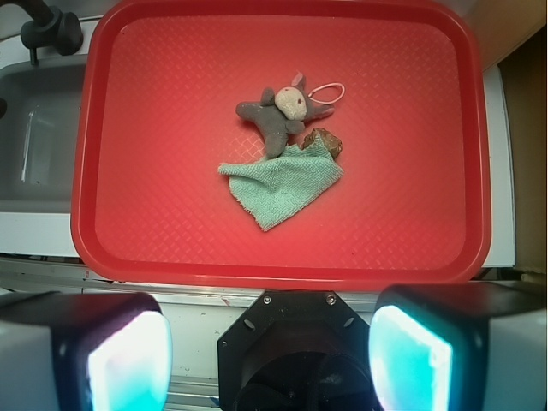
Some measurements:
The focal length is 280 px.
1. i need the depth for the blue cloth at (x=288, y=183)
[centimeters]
26.9
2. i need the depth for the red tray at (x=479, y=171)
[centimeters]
26.5
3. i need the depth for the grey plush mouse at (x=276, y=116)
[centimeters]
25.7
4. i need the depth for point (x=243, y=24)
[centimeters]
29.4
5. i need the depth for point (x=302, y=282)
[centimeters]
26.3
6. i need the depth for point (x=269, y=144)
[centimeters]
26.0
